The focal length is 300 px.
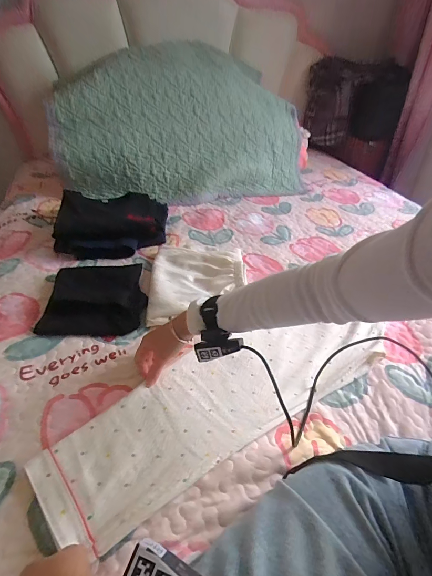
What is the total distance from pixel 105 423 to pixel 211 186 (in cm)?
83.2

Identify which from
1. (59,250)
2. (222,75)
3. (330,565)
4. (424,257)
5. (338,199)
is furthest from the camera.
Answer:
(338,199)

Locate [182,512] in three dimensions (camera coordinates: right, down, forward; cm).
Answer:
(-4.2, 28.4, 37.7)

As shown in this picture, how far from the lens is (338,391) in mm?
518

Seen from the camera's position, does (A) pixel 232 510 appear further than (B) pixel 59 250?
No

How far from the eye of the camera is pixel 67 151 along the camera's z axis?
90.8 centimetres

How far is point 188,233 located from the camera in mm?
897

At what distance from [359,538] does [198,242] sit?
0.70 m

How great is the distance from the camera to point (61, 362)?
0.54 m

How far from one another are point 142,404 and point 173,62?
1.04m

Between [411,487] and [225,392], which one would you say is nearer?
[411,487]

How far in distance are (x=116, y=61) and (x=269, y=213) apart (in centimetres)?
67.3

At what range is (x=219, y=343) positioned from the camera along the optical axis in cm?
43.5

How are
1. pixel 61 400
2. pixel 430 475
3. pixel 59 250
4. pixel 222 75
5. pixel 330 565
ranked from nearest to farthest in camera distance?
pixel 330 565 → pixel 430 475 → pixel 61 400 → pixel 59 250 → pixel 222 75

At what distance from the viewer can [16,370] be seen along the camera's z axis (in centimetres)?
51.7

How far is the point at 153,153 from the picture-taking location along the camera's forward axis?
98.3 centimetres

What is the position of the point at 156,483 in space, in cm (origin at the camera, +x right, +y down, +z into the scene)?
(-7.7, 25.6, 39.1)

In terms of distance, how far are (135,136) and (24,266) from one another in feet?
1.74

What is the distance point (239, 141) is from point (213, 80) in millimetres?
211

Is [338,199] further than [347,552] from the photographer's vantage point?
Yes

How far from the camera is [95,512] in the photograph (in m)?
0.37

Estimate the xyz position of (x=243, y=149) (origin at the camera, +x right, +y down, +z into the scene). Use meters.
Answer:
(0.099, -0.497, 1.073)

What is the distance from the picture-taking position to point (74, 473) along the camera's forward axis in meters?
0.39
